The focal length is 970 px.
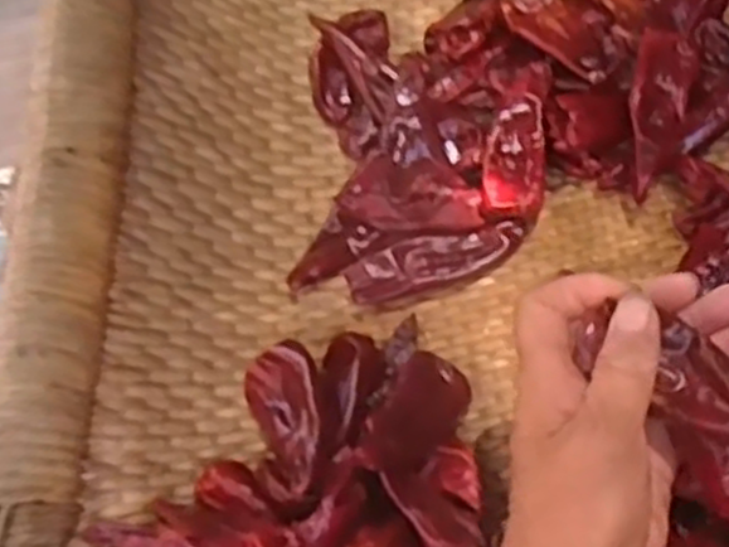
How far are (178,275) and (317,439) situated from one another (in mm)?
124

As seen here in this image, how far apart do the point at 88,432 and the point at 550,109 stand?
275 millimetres

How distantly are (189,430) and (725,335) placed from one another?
25.3 cm

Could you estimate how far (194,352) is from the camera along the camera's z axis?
1.647 feet

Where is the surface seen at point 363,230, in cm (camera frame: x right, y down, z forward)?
(0.2, -2.4, 53.2)

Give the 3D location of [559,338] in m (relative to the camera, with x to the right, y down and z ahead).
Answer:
(0.073, 0.024, 0.358)

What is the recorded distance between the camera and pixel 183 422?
48.5 centimetres

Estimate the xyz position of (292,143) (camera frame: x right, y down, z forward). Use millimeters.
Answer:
(-38, -75, 571)

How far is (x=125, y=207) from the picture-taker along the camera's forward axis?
0.510 m

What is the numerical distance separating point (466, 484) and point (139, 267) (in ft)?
0.631

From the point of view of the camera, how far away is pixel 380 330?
0.515m

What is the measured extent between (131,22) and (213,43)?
51 millimetres

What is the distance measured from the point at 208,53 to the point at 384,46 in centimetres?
9.9

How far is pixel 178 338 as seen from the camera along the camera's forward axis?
500mm

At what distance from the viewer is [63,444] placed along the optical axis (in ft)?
1.458

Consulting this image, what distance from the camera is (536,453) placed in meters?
0.328

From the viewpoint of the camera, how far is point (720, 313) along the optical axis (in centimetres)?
36.4

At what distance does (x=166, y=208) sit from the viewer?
0.522 m
